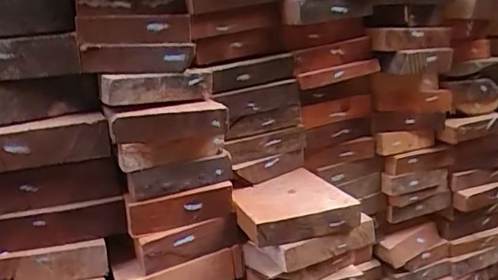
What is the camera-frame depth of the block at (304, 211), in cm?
56.1
